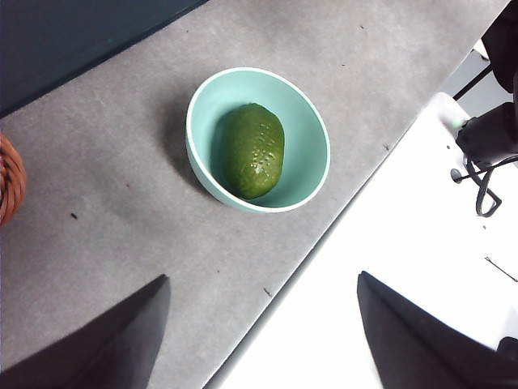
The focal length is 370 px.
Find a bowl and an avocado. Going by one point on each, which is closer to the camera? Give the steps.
Bowl: at (304, 154), depth ≈ 31.9 cm
Avocado: at (252, 151), depth ≈ 28.2 cm
Depths: 28.2 < 31.9
Closer: avocado
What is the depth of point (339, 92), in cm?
40.7
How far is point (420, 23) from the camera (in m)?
0.511
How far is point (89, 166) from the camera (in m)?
0.274
